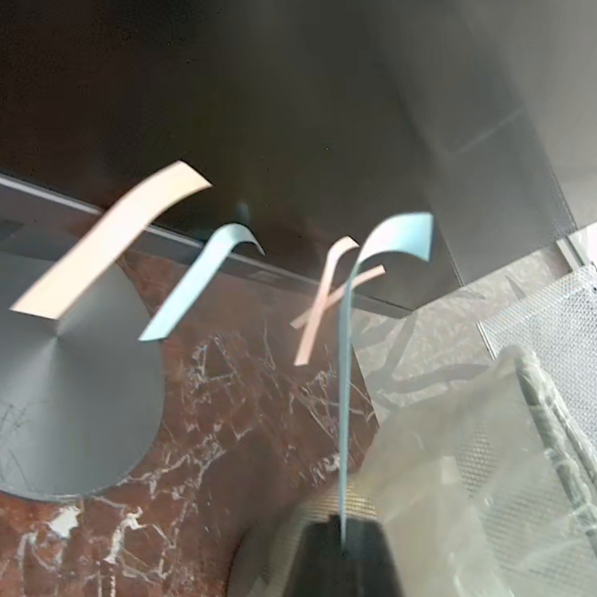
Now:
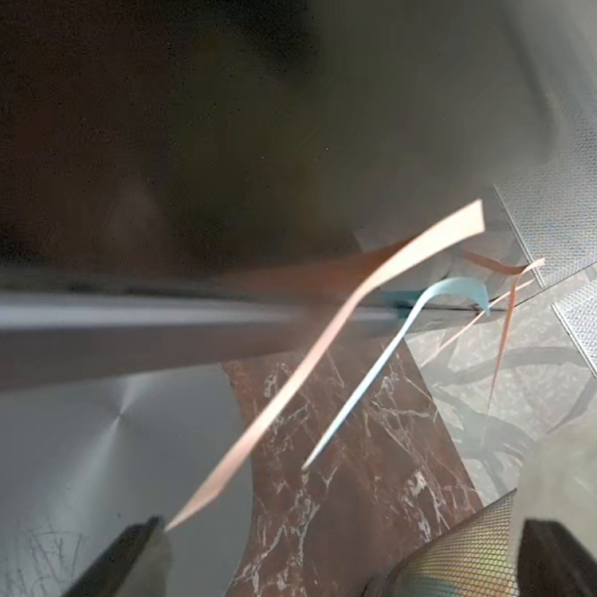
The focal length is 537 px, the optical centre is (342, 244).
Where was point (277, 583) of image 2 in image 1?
[172, 493]
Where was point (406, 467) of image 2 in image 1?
[325, 448]
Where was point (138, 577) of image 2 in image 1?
on the gripper
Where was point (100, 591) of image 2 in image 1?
on the gripper
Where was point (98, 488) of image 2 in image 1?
[30, 380]
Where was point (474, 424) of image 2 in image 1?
hidden
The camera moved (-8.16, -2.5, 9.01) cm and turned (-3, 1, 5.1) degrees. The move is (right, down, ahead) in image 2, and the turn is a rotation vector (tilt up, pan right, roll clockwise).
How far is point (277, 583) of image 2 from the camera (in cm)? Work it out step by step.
Same point in image 1: (172, 493)
Lens distortion: small, but non-square pixels can throw off triangulation
Estimated depth: about 32.3 cm
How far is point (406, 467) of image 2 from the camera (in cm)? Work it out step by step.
Same point in image 1: (325, 448)
Lens distortion: small, but non-square pixels can throw off triangulation
Estimated depth: about 57.1 cm
